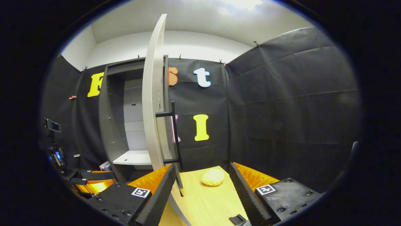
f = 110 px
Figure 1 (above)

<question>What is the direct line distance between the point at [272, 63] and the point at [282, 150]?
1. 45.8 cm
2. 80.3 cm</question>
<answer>2. 80.3 cm</answer>
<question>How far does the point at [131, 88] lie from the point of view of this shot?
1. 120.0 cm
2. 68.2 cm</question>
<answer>2. 68.2 cm</answer>
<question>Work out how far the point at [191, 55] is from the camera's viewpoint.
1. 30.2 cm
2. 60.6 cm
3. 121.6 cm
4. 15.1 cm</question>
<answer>3. 121.6 cm</answer>
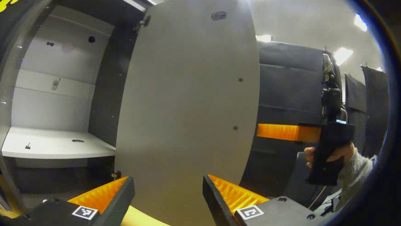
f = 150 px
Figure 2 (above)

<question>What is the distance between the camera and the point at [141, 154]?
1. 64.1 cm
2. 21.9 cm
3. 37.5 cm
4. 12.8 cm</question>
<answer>3. 37.5 cm</answer>
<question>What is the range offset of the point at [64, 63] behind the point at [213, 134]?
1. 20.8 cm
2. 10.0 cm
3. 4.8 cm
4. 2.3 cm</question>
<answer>3. 4.8 cm</answer>
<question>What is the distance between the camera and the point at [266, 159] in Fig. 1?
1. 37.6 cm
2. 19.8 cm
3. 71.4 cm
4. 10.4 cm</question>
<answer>3. 71.4 cm</answer>
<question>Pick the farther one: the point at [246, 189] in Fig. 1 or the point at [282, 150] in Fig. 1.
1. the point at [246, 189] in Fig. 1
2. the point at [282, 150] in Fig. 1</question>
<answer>2. the point at [282, 150] in Fig. 1</answer>
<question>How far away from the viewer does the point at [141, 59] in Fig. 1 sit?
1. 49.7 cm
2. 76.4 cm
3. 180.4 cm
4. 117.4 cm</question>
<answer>1. 49.7 cm</answer>
